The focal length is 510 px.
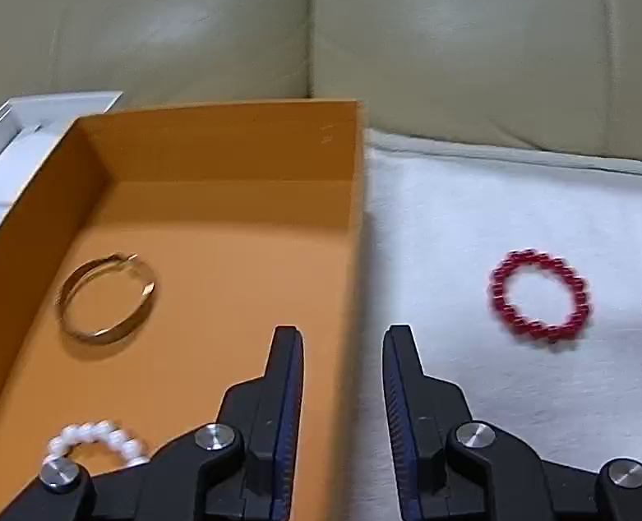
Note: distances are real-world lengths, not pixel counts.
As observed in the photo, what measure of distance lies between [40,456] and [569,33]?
0.439 metres

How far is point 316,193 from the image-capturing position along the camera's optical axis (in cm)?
31.8

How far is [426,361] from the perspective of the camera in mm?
238

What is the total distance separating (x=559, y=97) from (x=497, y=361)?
22.2 cm

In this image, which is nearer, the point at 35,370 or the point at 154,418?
the point at 154,418

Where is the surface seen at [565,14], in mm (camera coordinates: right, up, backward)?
(188, 185, -320)

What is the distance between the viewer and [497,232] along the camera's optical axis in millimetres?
301

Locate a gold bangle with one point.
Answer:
(106, 299)

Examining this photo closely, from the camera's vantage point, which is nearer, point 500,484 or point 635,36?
point 500,484

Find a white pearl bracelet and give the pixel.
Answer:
(99, 435)

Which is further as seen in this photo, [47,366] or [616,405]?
[47,366]

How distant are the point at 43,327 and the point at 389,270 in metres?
0.205

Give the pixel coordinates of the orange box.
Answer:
(351, 223)

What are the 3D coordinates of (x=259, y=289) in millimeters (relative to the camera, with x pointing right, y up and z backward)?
(-33, -16, -270)

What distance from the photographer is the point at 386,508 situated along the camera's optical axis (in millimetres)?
192

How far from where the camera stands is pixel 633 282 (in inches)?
10.27

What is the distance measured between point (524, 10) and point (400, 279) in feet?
0.769

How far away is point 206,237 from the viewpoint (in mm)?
299

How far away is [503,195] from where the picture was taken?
0.328 meters

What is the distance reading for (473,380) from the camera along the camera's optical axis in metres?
0.227
